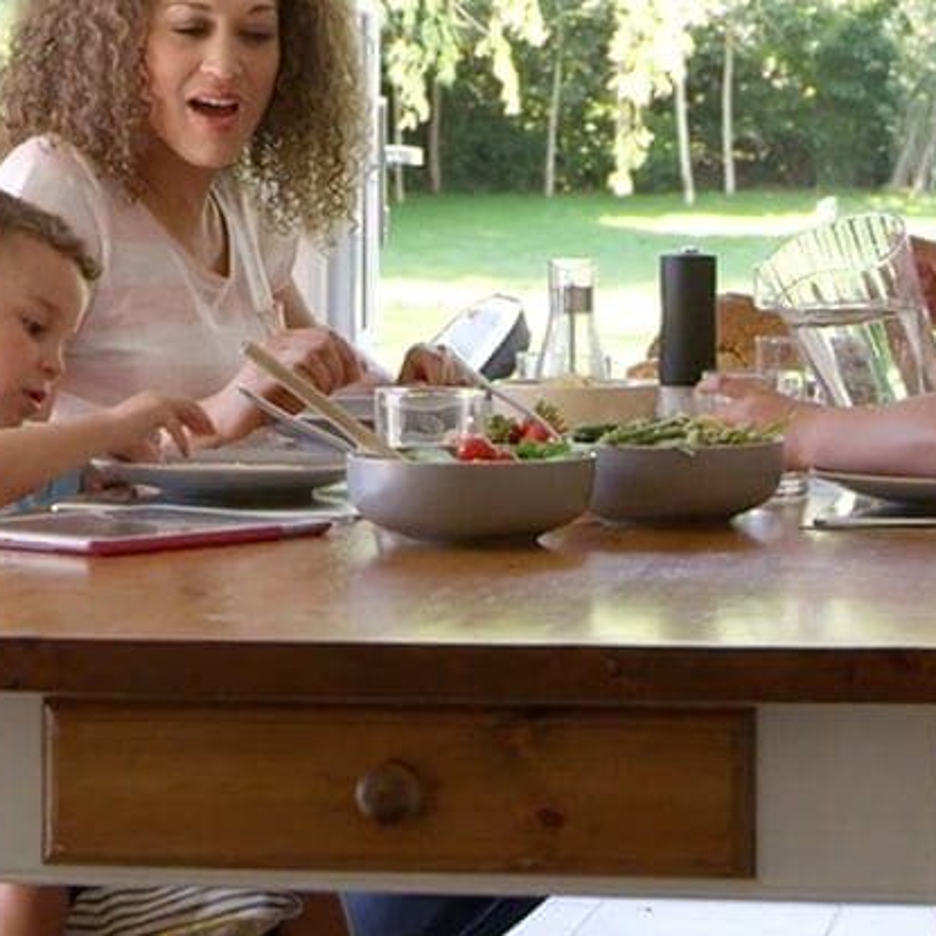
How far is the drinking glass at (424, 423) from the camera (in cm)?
184.4
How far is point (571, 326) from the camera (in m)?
2.674
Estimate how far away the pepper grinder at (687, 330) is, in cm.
276.8
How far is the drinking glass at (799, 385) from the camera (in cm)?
231.6
